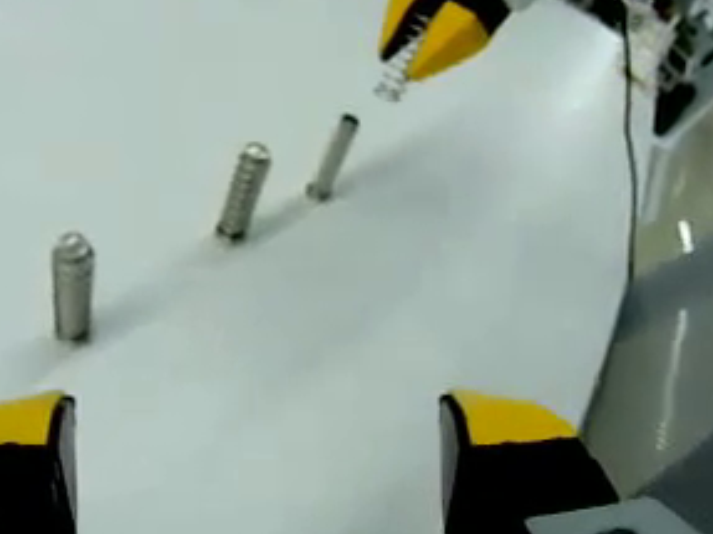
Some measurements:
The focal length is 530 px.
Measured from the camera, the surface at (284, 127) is 365 millimetres away.
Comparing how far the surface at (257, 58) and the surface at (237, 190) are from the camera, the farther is the surface at (257, 58).
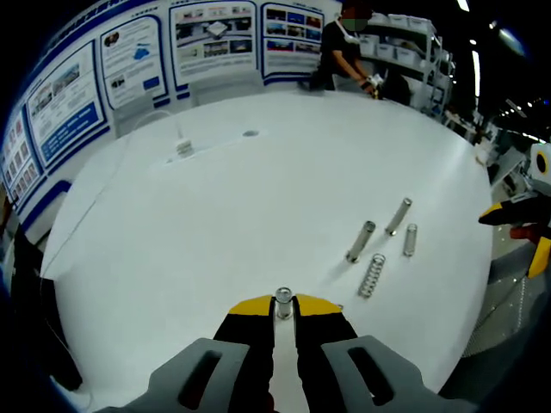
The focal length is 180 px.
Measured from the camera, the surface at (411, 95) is 1470 millimetres away.
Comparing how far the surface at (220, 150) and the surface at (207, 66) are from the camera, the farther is the surface at (207, 66).
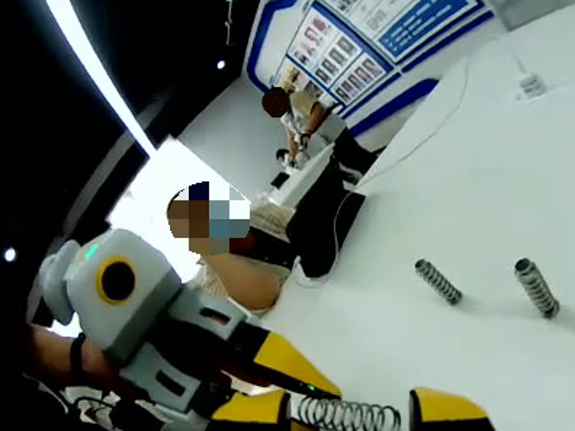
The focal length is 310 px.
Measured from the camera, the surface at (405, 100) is 2854 millimetres away.
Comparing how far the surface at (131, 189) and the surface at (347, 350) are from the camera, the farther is the surface at (131, 189).
